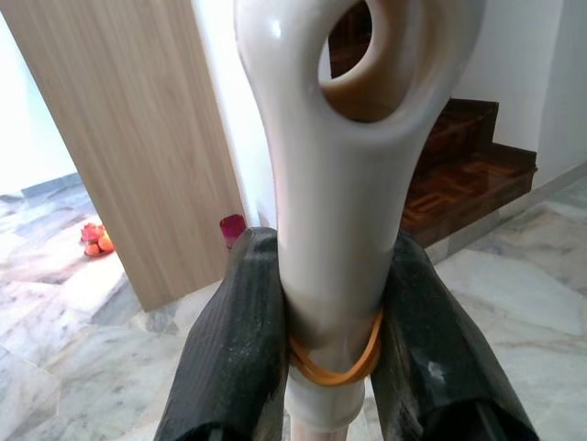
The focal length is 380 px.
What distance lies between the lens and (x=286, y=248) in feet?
0.21

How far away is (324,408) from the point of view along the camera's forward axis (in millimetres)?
92

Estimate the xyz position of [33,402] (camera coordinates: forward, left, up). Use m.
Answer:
(1.068, 0.759, -0.526)

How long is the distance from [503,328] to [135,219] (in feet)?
3.73

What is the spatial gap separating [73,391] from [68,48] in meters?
0.95

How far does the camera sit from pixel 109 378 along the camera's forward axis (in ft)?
3.61

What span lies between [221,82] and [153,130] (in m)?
0.25

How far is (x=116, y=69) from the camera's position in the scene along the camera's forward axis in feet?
3.32

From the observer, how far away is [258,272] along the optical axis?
0.215 feet

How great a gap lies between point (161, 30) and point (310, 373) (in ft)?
3.81

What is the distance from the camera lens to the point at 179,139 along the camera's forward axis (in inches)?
45.78

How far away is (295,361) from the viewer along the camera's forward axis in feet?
0.24

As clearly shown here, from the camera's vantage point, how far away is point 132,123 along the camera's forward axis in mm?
1083

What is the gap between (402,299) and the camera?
2.40 inches

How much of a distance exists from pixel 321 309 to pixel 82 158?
118.3 centimetres

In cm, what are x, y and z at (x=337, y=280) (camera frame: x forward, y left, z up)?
(6.4, -0.7, -1.0)

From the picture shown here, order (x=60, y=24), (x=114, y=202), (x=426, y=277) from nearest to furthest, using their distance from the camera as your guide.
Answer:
(x=426, y=277) < (x=60, y=24) < (x=114, y=202)

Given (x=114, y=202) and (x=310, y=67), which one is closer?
(x=310, y=67)

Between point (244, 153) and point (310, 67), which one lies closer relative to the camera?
point (310, 67)

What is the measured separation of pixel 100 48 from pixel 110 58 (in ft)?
0.10

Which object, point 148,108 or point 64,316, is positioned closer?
point 148,108

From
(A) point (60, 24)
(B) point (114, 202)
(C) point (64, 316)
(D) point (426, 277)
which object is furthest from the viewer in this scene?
(C) point (64, 316)

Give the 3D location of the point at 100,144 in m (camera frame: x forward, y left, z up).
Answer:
(1.067, 0.567, 0.214)
